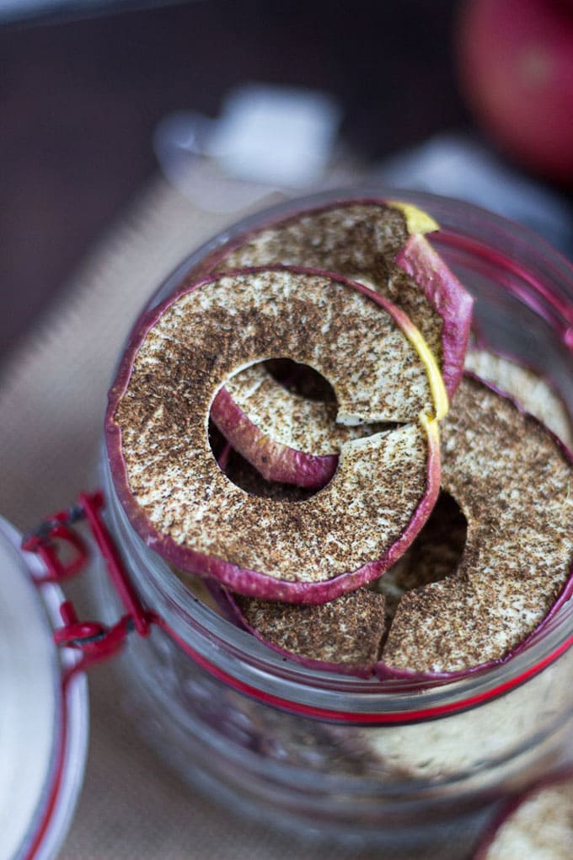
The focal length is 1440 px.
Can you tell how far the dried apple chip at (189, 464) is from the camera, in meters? 0.262
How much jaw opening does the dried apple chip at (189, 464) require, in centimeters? 6.1
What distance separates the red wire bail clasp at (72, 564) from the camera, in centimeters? 32.4
